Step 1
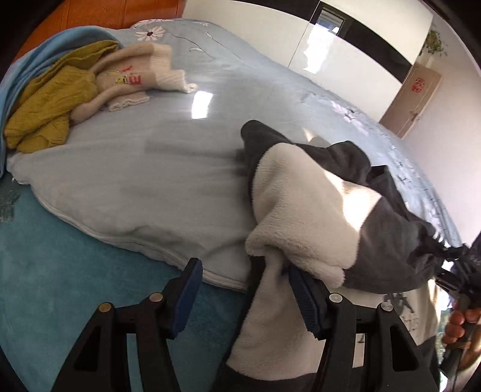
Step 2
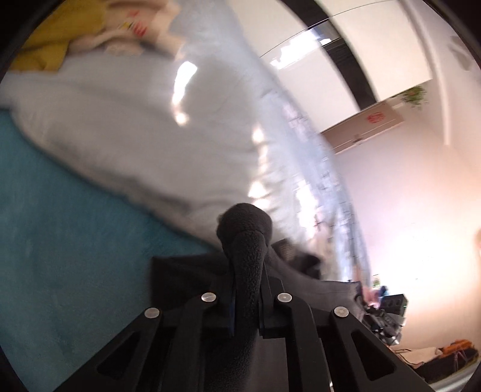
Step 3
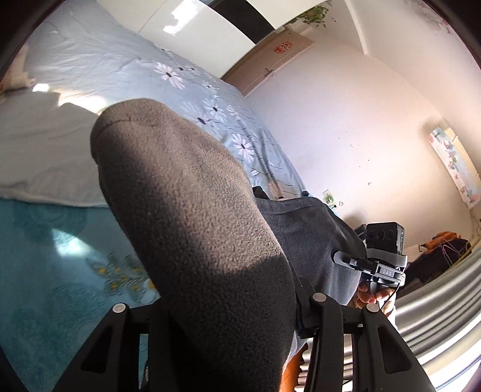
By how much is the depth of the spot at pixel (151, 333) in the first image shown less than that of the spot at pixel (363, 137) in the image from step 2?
236.3 centimetres
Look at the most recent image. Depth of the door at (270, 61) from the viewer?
233.0 centimetres
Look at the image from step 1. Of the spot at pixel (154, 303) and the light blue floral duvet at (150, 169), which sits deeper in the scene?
the light blue floral duvet at (150, 169)
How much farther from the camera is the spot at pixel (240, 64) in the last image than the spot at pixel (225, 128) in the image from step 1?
247.2 centimetres
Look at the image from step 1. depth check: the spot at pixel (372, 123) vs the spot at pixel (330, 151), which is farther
the spot at pixel (372, 123)
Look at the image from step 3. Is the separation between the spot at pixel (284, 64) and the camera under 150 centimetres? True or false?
false
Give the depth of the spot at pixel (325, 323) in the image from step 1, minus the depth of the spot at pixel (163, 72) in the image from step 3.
-57.5 centimetres
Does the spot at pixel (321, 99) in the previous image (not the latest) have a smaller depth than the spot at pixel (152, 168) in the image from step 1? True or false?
false
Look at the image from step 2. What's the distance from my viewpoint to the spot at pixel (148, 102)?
18.0 centimetres
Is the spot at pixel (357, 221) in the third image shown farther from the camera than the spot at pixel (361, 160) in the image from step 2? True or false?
false
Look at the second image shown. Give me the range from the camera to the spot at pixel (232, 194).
23.8 centimetres
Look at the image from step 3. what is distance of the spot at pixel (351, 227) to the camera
175.7 centimetres
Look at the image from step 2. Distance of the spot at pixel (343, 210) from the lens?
84.6 centimetres
